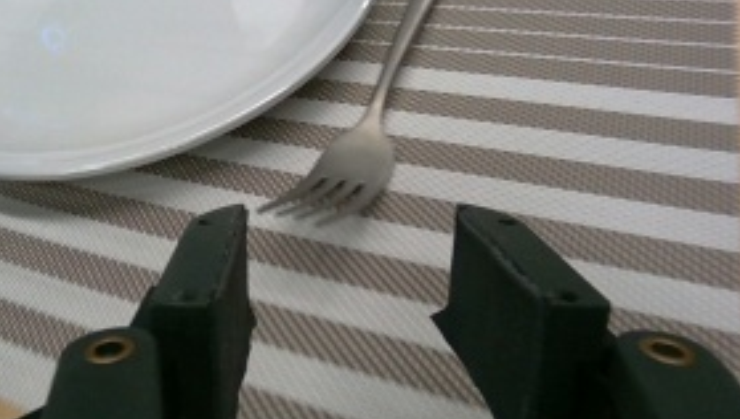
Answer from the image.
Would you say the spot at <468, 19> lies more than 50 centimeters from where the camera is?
no
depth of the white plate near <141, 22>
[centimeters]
Estimated at 24.2 centimeters.
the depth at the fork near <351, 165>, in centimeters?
Somewhere near 17.9 centimeters.
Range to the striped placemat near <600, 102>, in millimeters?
It's roughly 188 millimeters from the lens.
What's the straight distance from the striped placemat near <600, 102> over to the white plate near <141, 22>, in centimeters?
Approximately 18.4 centimeters.
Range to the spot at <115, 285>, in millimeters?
About 162 millimeters from the camera.
